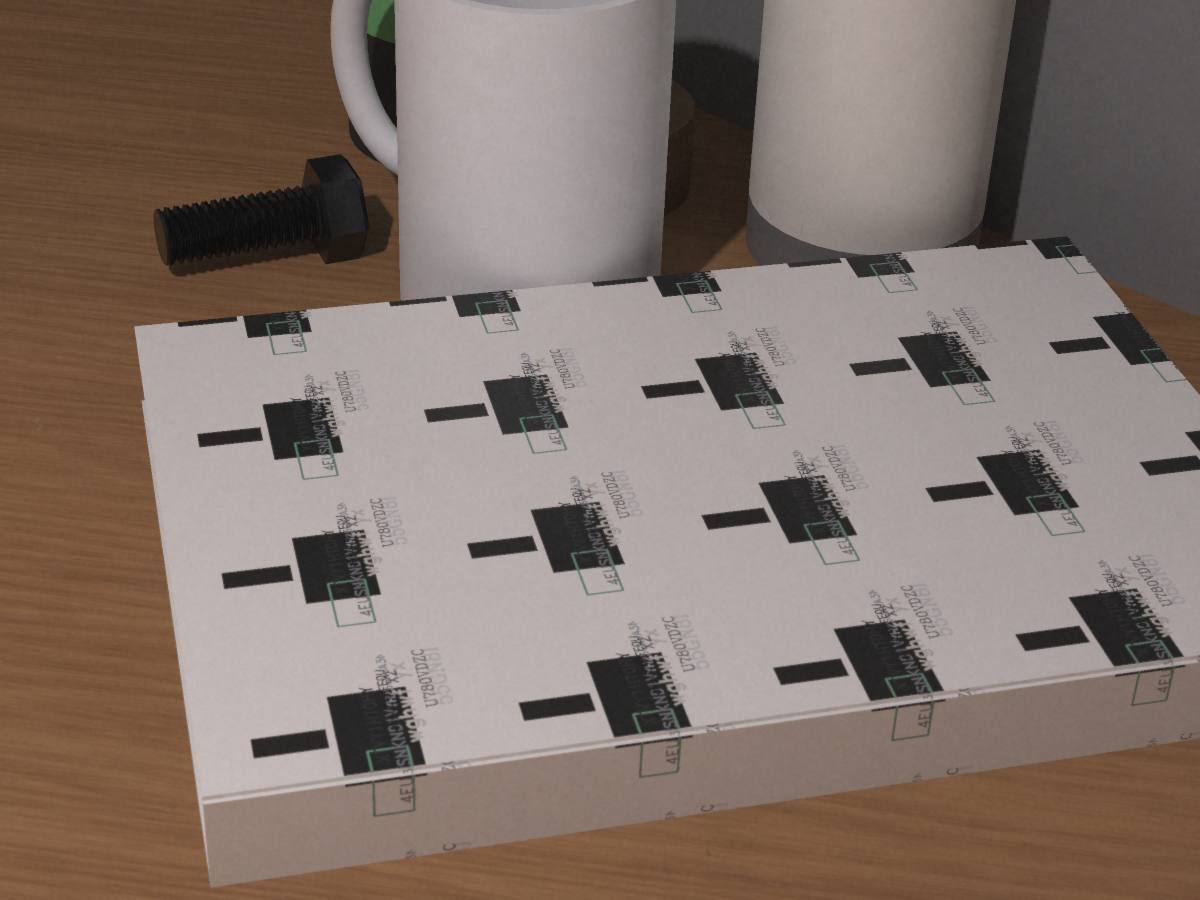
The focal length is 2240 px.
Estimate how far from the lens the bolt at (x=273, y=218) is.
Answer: 598 mm
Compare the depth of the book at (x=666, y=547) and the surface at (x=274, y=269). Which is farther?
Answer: the surface at (x=274, y=269)
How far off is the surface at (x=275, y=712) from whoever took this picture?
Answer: 429 mm
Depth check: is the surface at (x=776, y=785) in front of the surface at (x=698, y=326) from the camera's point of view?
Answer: yes
